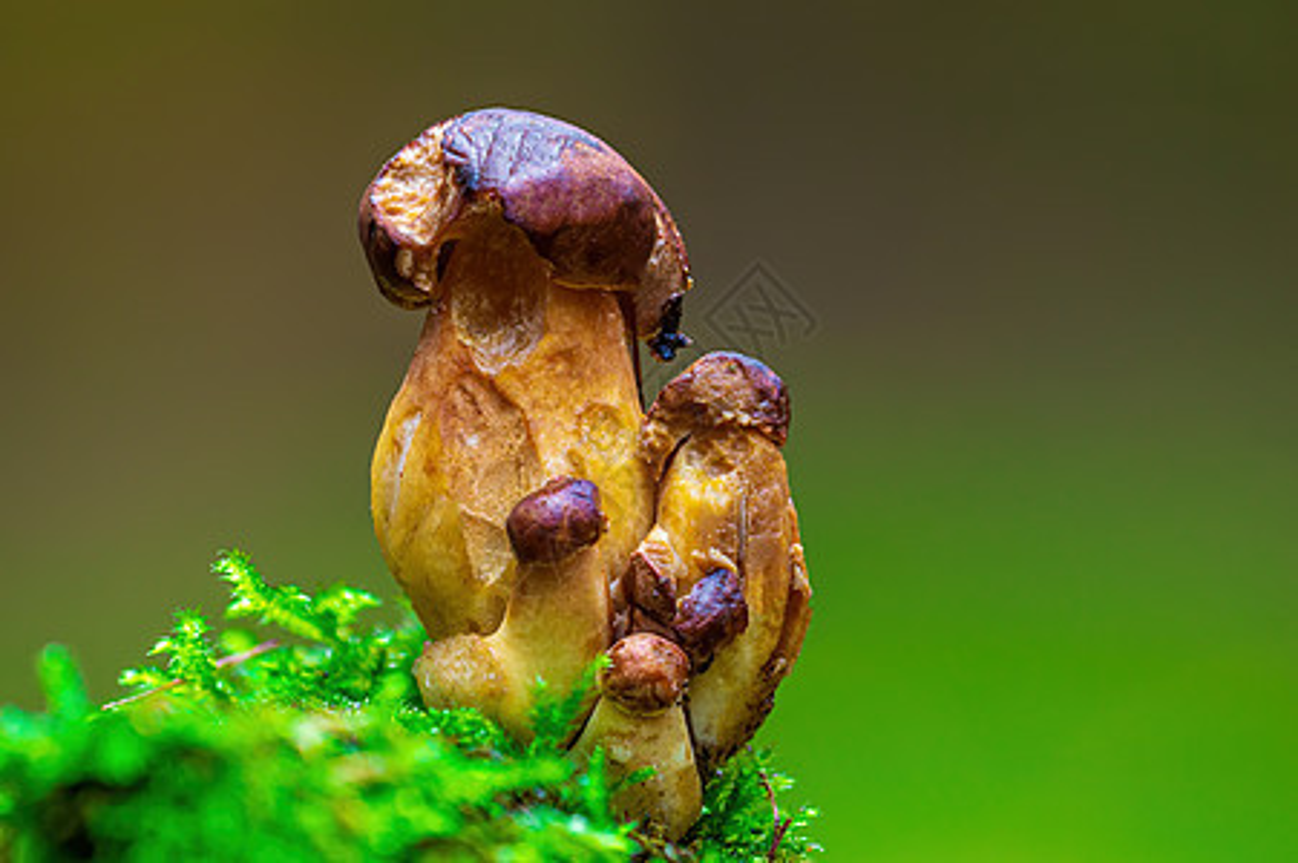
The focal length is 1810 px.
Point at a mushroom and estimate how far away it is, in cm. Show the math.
Pixel: (516, 386)
Edges: (499, 714), (528, 116)
Span in pixels = sqrt((528 - 499)**2 + (714 - 116)**2) = 599 px
Actual span ~ 8.3 cm
Depth = focal length * actual span / span in pixels = 1810 * 8.3 / 599 = 25.1 cm
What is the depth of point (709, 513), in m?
0.243
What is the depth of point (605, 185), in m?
0.243
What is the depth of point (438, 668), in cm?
24.5
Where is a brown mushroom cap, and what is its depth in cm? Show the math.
Pixel: (528, 199)
Edges: (375, 179), (683, 248)
Span in pixels = sqrt((683 - 375)**2 + (248 - 179)**2) = 316 px
Actual span ~ 4.3 cm
Depth = focal length * actual span / span in pixels = 1810 * 4.3 / 316 = 24.6 cm
